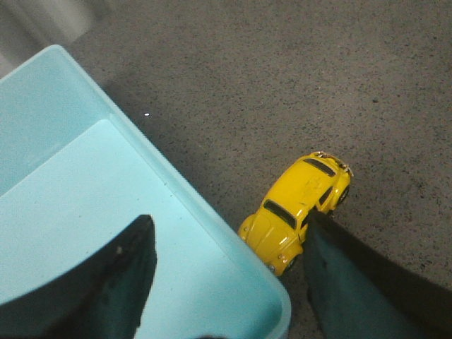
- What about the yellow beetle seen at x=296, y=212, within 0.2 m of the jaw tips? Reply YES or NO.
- YES.
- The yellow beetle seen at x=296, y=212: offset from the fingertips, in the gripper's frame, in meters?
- Right: 0.051 m, down: 0.051 m, forward: 0.117 m.
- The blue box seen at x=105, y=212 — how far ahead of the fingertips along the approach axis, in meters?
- 0.194 m.
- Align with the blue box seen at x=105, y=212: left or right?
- Left.
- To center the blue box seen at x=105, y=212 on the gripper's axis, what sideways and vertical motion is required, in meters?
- Left: 0.111 m, down: 0.094 m.
